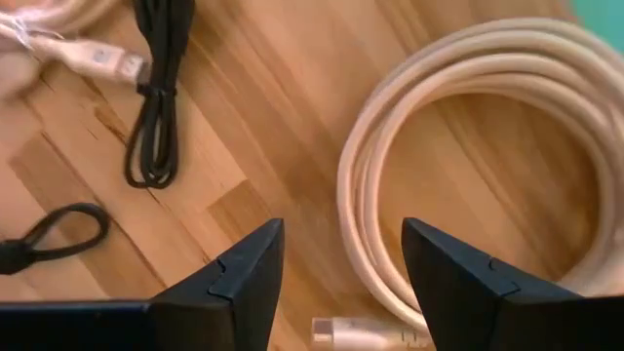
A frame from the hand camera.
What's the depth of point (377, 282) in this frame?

The distance between the lens and point (377, 282) is 15.1 cm.

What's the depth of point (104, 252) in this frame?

The distance between the lens and point (104, 252) is 20.9 cm.

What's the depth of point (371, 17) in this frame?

The distance between the lens and point (371, 17) is 15.4 cm.

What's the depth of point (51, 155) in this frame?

The distance between the lens and point (51, 155) is 20.3 cm.

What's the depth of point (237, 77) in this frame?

The distance between the lens and point (237, 77) is 17.2 cm.

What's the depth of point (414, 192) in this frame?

The distance between the lens and point (414, 192) is 16.5 cm.

